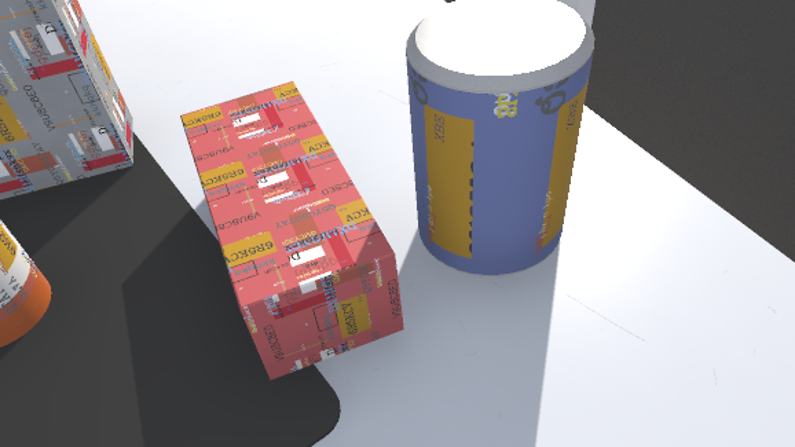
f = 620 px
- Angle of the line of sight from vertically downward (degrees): 46
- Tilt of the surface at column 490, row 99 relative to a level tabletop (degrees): 89
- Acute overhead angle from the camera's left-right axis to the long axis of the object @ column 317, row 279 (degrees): 67
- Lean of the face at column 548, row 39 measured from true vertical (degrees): 90
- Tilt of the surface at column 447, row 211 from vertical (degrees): 0
